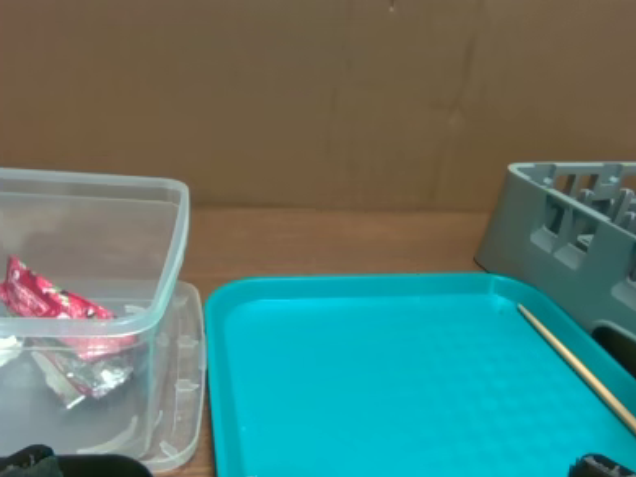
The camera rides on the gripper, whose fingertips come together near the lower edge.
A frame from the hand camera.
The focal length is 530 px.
(1) Does the teal tray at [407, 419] sit on the left-hand side of the gripper in this picture?
Solution: no
(2) In 3D, how far are the fingertips from the red wrapper? Use centimetres. Roughly is fine.
Solution: Close to 33 cm.
(3) How far back from the lens is the teal tray? Use centimetres. Roughly is fine.
Solution: Maybe 34 cm.
